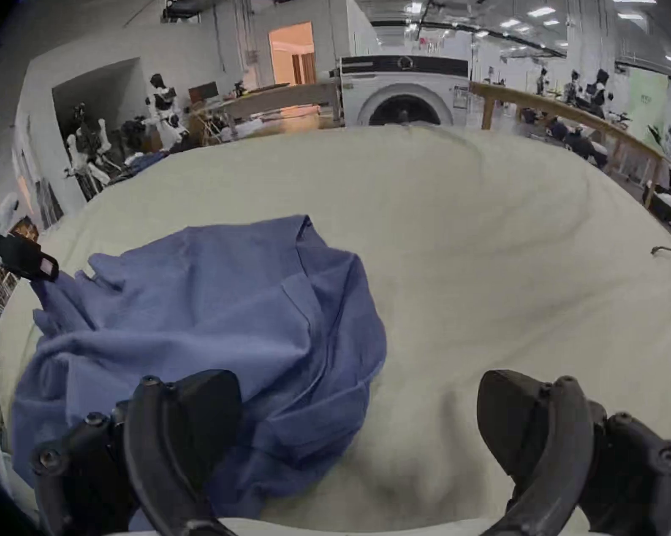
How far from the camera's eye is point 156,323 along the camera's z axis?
6.21 inches

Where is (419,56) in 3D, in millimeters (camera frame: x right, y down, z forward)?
(331, -902, 708)

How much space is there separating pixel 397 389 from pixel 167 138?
13.699 feet

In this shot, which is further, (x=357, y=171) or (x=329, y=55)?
(x=329, y=55)

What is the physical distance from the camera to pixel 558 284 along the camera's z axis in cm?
15.6

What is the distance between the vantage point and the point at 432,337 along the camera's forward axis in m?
0.151

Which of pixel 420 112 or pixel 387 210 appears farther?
pixel 420 112

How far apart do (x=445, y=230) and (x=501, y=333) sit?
0.413ft

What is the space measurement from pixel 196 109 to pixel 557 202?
5199mm

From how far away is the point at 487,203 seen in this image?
26.1 centimetres

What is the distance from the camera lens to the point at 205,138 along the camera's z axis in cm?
356.1

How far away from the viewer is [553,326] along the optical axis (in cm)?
13.2

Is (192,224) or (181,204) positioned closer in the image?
(192,224)

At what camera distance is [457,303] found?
0.167m

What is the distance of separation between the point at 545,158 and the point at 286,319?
2.179ft

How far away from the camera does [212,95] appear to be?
3.878 metres

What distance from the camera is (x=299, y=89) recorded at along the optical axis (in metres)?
0.979

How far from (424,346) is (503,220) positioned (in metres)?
0.193

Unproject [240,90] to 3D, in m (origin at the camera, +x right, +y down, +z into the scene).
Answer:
(-1.466, -2.579, 2.735)

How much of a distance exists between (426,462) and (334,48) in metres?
6.363

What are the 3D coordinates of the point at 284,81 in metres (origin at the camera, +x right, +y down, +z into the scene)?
(-1.378, -4.562, 4.662)

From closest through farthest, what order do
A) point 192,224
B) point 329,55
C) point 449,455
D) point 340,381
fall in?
1. point 449,455
2. point 340,381
3. point 192,224
4. point 329,55

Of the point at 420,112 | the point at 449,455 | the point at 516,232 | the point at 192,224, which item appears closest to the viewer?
the point at 449,455
